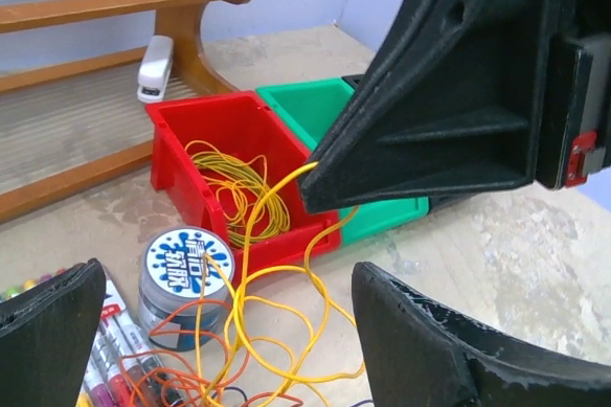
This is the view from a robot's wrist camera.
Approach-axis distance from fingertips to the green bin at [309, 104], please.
34.1 cm.
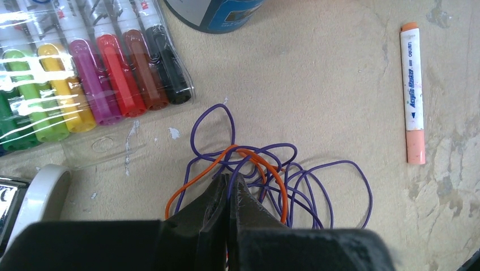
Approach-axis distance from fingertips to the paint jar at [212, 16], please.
5.3 cm.
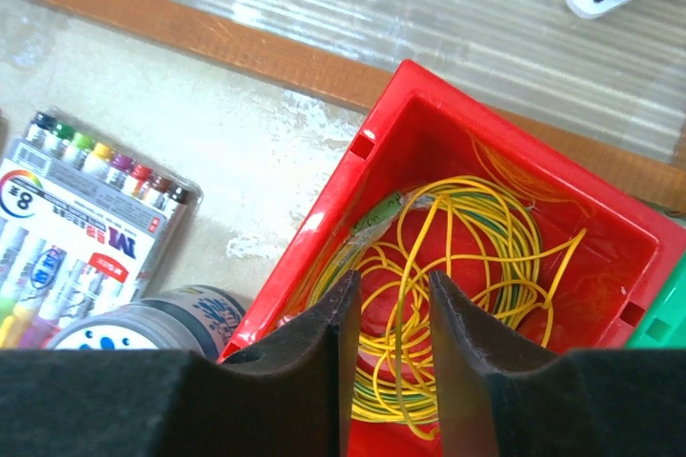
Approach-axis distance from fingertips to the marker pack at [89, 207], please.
6.6 cm.
